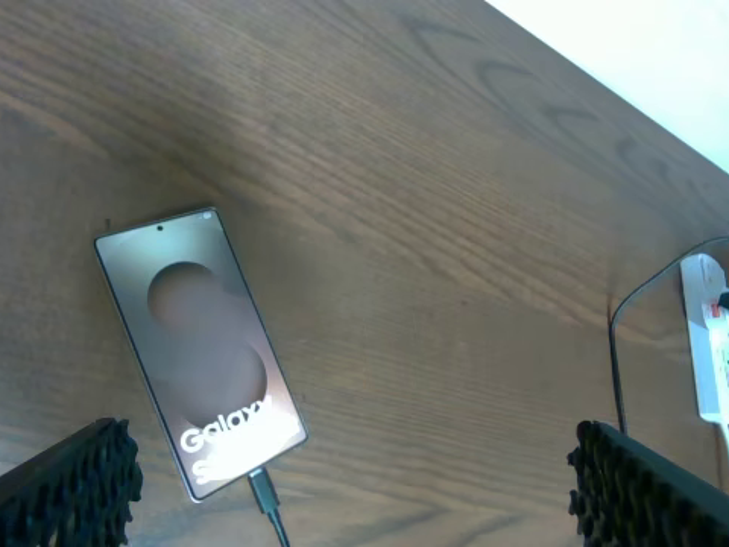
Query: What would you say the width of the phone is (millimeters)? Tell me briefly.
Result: The true width of the phone is 74 mm.
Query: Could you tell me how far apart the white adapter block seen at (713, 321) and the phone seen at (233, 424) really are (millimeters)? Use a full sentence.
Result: The vector from the white adapter block seen at (713, 321) to the phone seen at (233, 424) has a length of 573 mm.
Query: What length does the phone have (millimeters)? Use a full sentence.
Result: The true length of the phone, not its pixel size, is 158 mm.
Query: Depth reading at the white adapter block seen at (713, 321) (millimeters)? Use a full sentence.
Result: The distance from the camera to the white adapter block seen at (713, 321) is 585 mm.
